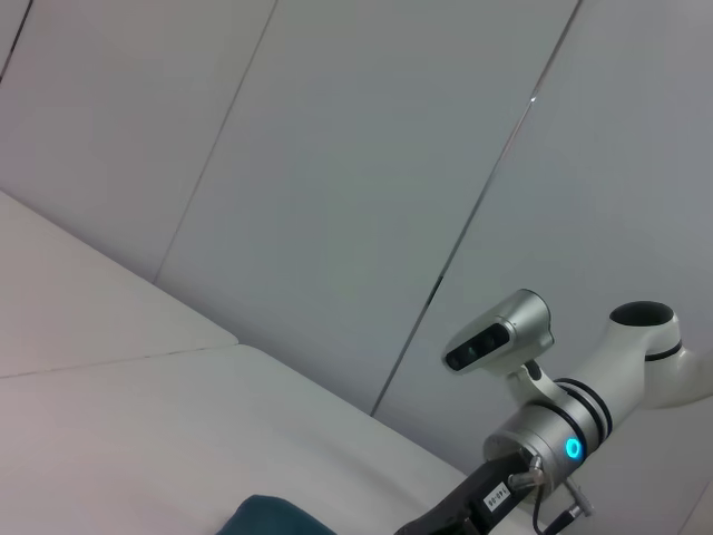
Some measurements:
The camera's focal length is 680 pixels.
Input: Estimate depth: the spot at (x=146, y=76). In mm, please. Return JSON.
Output: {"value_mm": 1035}
Input: what is distance between the shirt at (x=273, y=518) and the spot at (x=593, y=486)
In mm, please. Return JSON.
Output: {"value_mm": 512}
Input: what depth is the shirt at (x=273, y=518) at
In mm, please. Return JSON.
Output: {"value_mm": 486}
